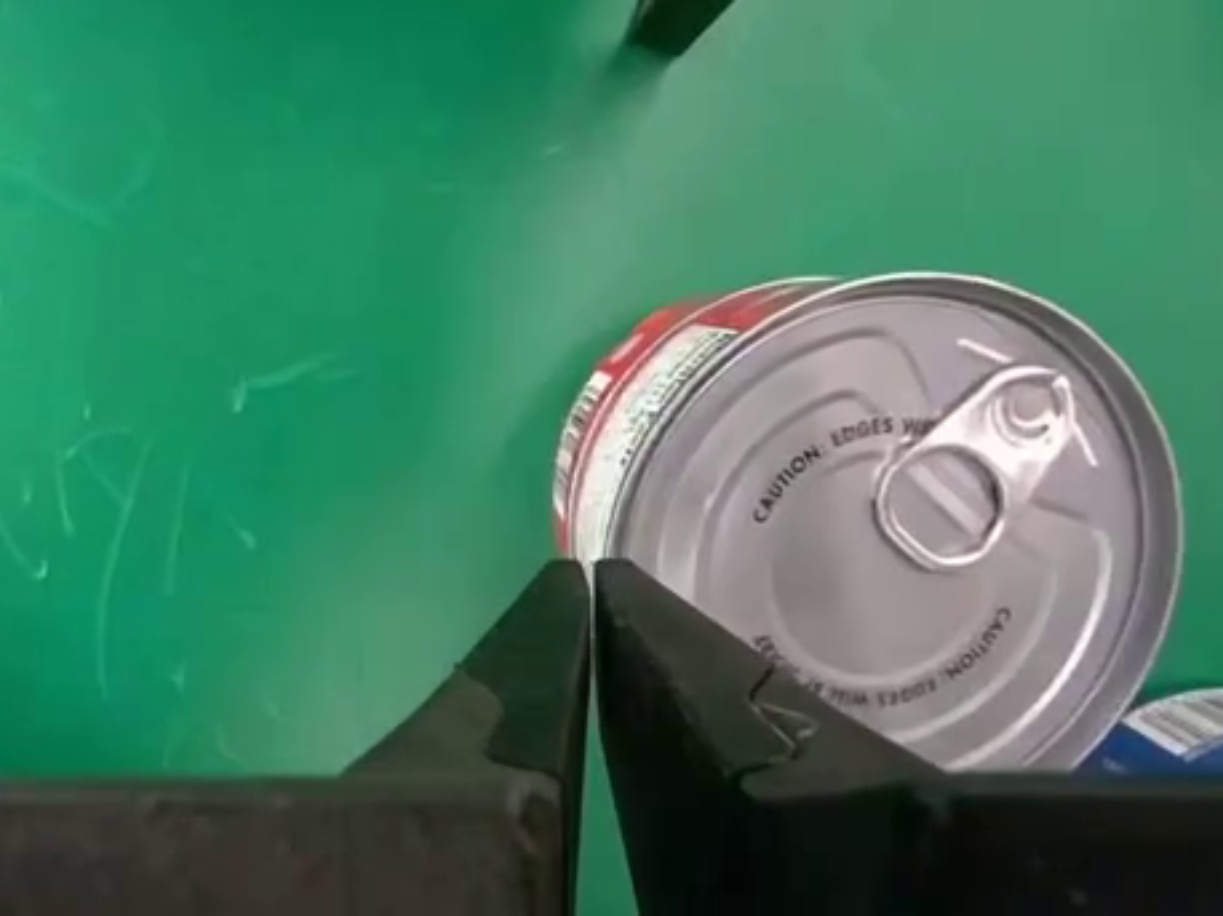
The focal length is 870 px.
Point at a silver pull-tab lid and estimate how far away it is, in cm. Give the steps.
Pixel: (1005, 433)
Opposite edges: (897, 547), (1065, 379)
Span in pixels = sqrt((1065 - 897)^2 + (547 - 379)^2) = 238 px
Physical span: about 3.1 cm
Depth = focal length * physical span / span in pixels = 870 * 3.1 / 238 = 11.3 cm
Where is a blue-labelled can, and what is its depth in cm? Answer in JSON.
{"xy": [1208, 730], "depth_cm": 18.0}
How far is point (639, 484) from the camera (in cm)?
11.1
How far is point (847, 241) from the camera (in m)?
0.173
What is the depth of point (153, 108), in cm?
16.0
